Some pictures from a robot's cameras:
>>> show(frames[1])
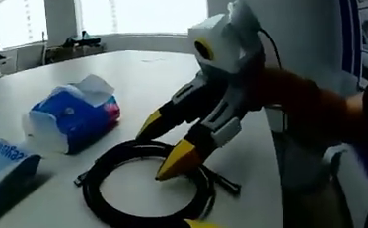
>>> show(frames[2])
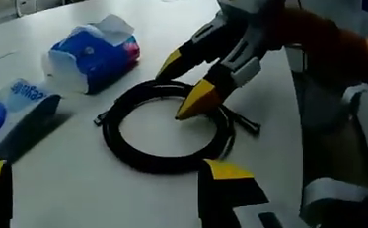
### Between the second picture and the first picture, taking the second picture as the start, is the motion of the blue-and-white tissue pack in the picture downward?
Yes.

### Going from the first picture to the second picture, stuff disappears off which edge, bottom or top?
Top.

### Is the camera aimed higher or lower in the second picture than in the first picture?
Lower.

